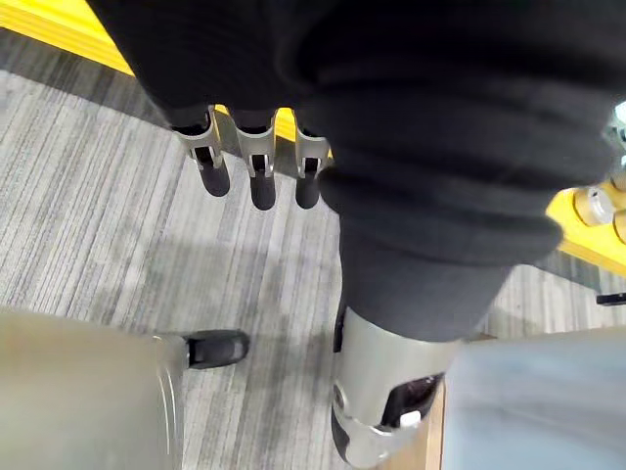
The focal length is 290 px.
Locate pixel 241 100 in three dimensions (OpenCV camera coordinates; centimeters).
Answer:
(-2.1, -3.8, 7.8)

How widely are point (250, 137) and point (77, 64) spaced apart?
0.683 metres

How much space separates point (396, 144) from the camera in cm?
4.9

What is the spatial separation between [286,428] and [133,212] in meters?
0.499

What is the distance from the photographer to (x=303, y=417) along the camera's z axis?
588mm

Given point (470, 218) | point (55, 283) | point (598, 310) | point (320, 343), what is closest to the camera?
point (470, 218)

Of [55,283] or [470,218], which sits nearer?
[470,218]

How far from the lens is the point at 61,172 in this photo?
1.733 ft

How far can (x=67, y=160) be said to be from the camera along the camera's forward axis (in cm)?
53.6

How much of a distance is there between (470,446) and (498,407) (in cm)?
8.0

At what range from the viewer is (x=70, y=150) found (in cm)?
54.1

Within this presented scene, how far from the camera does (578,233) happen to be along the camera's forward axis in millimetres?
668

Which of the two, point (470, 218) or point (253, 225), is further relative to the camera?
point (253, 225)

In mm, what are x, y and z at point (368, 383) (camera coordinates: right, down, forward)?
(15, 44, 94)

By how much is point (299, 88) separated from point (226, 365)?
1.896 feet

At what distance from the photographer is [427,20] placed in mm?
39

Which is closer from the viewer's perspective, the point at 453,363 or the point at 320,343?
the point at 453,363

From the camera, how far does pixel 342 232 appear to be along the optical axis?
68 millimetres

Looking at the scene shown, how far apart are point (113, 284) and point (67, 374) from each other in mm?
410

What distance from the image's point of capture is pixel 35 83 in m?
0.544

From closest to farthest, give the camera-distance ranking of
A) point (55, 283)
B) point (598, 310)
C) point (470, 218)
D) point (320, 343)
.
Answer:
point (470, 218)
point (55, 283)
point (320, 343)
point (598, 310)

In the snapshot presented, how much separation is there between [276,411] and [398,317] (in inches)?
23.53

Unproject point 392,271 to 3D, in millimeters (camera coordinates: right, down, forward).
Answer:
(14, 5, 58)
